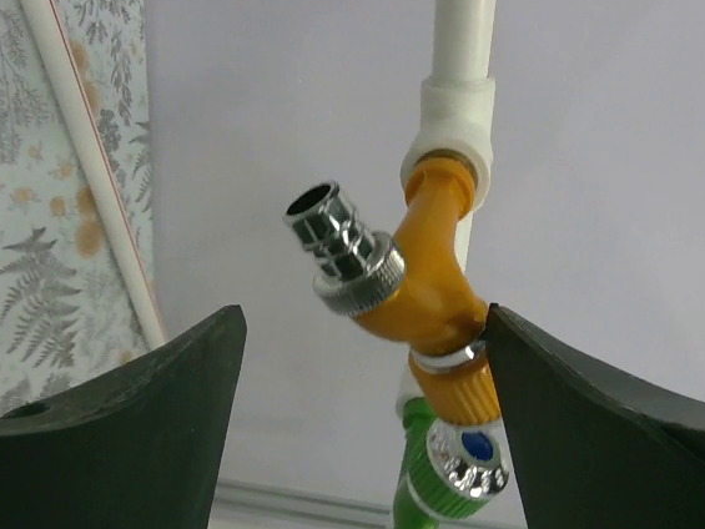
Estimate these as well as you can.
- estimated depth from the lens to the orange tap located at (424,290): 13.2 cm.
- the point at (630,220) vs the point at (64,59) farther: The point at (630,220).
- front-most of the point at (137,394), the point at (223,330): The point at (137,394).
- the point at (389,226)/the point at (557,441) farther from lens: The point at (389,226).
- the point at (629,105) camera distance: 52.0 cm.
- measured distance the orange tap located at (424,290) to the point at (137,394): 7.6 cm.
